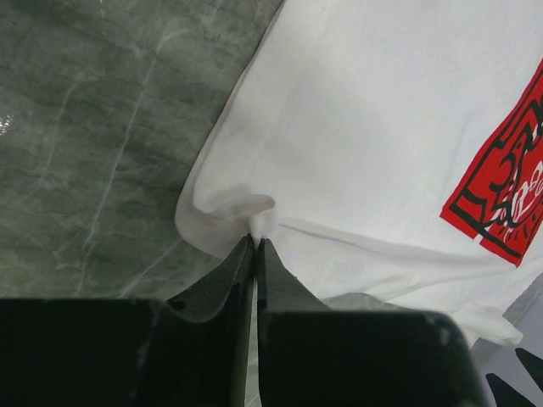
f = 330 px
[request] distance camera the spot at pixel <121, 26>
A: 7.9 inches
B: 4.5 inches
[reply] B: 4.5 inches
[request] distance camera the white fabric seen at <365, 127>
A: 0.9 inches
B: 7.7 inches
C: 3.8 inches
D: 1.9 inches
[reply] B: 7.7 inches
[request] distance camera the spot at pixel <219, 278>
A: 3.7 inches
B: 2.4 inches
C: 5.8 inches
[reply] A: 3.7 inches
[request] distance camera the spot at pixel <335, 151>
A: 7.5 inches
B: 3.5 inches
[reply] A: 7.5 inches
